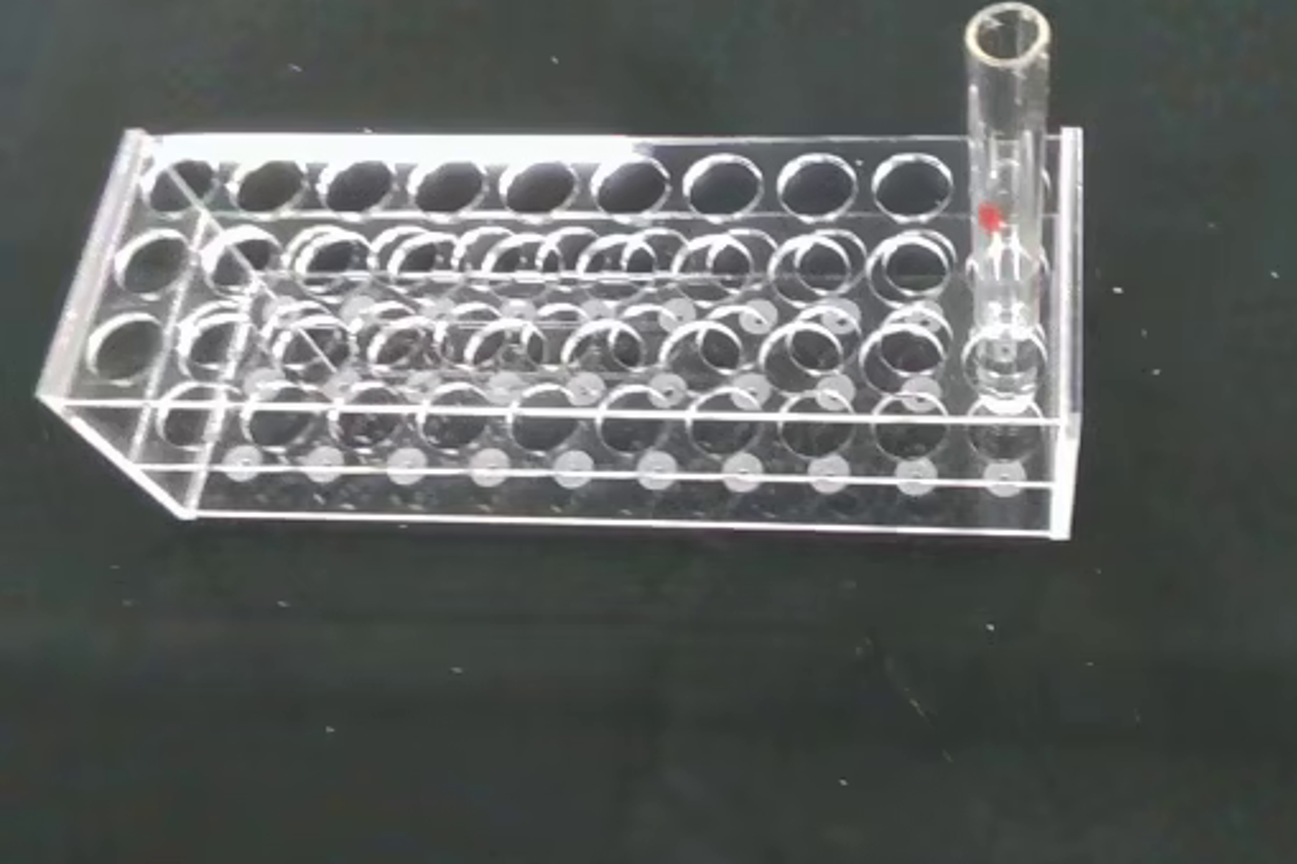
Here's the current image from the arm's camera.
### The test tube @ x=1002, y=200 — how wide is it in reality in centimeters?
roughly 1.5 centimeters

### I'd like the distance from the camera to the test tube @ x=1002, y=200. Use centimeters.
roughly 34.1 centimeters

